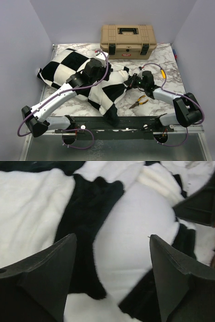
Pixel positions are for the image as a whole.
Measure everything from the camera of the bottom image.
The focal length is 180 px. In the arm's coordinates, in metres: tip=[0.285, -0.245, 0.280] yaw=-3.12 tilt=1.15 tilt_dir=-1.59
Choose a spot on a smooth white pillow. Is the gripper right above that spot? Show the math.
Smooth white pillow: at (131, 224)
Spot straight below the gripper: (109, 247)
Gap right in the image ≈ 0.029 m
Gap up in the image ≈ 0.031 m
Image right, in the arm's axes = (cos(yaw), sin(yaw)) = (cos(-3.12), sin(-3.12)) = (-1.000, -0.022)
Image up, in the arm's axes = (-sin(yaw), cos(yaw)) = (0.022, -1.000)
Move = gap right · image right + gap up · image up = 0.029 · (-1.000, -0.022) + 0.031 · (0.022, -1.000) = (-0.028, -0.032) m
Goal = tip + move = (0.285, -0.245) + (-0.028, -0.032) = (0.257, -0.277) m
Length of the move = √((-0.028)² + (-0.032)²) = 0.043 m
Lined up (within 0.02 m)? 0.043 ≥ 0.02, so no
